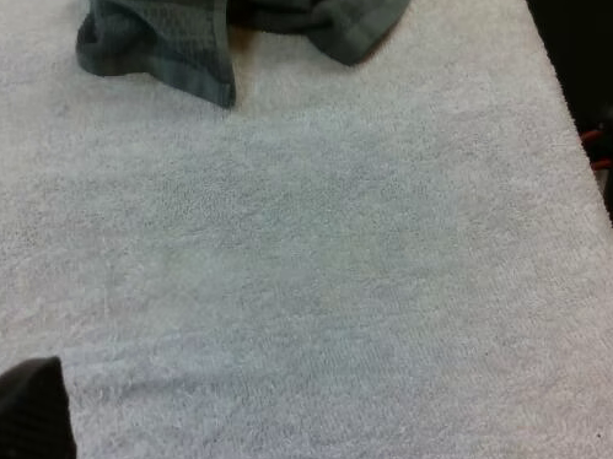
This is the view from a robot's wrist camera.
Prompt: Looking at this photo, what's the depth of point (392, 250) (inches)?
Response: 16.0

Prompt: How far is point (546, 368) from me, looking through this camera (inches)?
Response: 13.9

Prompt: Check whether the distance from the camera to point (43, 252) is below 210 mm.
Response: No.

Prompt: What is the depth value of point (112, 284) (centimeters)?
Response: 41.3

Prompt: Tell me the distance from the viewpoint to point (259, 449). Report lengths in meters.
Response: 0.342

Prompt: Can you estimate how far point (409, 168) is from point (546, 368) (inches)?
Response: 5.8

